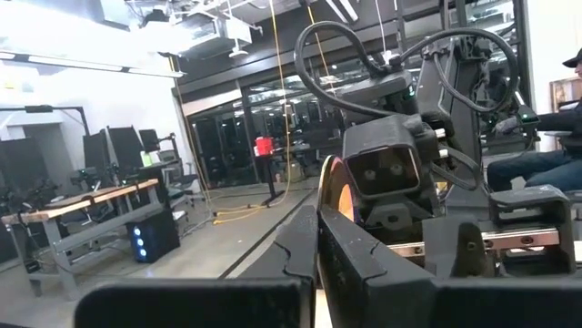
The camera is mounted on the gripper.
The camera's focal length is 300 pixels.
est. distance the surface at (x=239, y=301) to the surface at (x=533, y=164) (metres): 2.4
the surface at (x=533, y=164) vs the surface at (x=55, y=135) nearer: surface at (x=533, y=164)
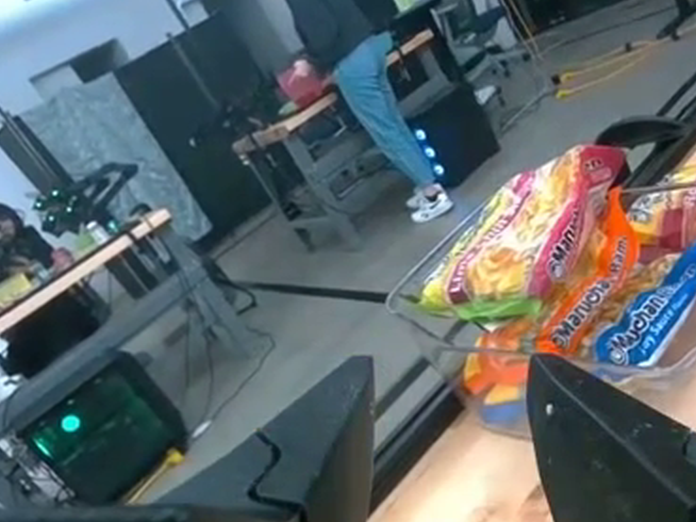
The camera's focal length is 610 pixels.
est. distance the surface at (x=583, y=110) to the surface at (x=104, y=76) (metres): 3.2
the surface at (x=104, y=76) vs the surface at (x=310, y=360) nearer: surface at (x=310, y=360)
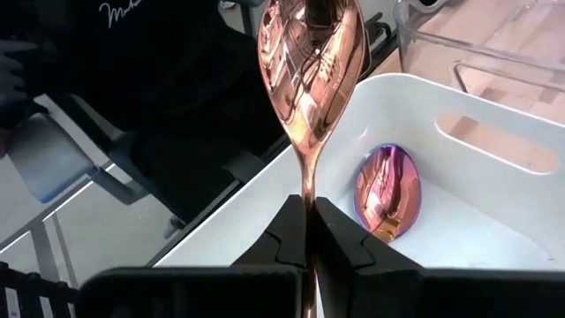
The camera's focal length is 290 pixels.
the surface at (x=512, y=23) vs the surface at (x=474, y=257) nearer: surface at (x=474, y=257)
